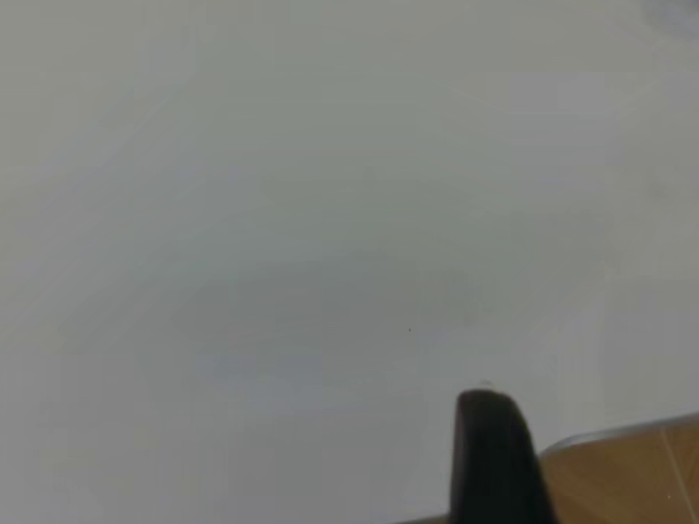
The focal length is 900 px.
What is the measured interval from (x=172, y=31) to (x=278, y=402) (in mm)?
240

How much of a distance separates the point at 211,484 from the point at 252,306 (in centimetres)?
9.2

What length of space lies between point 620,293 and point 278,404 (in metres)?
0.181

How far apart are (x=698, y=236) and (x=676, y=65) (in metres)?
0.107

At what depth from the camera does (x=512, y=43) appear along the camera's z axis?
1.727 feet

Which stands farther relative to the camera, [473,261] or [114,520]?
[473,261]

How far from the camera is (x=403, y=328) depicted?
18.04 inches

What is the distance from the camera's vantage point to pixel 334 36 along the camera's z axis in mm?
534

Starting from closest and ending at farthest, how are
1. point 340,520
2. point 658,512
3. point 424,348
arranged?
point 340,520, point 424,348, point 658,512

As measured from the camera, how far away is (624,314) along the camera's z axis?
0.456 m

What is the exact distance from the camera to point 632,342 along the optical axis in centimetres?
45.1

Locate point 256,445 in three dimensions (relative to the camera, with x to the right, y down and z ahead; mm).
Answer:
(-45, 89, 438)

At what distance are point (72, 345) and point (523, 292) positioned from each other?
0.762 ft

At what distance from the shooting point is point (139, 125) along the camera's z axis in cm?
51.5

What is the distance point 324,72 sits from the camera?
524 millimetres

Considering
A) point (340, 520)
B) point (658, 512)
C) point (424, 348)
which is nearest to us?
point (340, 520)

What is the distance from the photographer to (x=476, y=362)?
1.475 ft

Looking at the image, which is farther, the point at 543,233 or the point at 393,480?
the point at 543,233

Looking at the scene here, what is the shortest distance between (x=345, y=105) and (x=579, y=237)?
15.0 centimetres

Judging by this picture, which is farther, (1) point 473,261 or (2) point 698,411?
(1) point 473,261

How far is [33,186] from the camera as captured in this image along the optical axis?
1.646ft

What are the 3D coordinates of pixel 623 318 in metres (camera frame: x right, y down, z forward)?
(0.137, 0.028, 0.456)

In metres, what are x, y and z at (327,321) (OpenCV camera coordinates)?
(-0.011, 0.031, 0.462)
